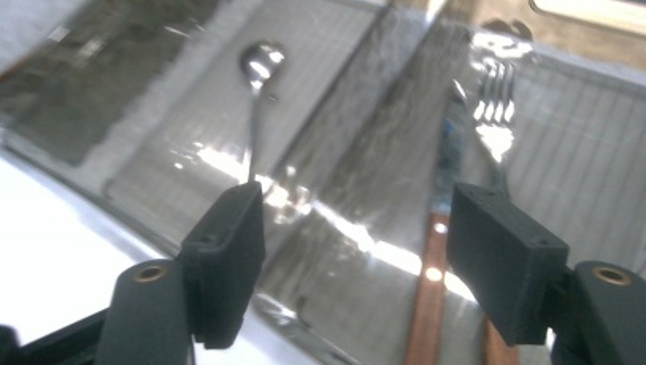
At which pixel can you see the fork, and how far away, in millimetres?
Answer: <492, 91>, 250 mm
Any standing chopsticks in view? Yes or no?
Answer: No.
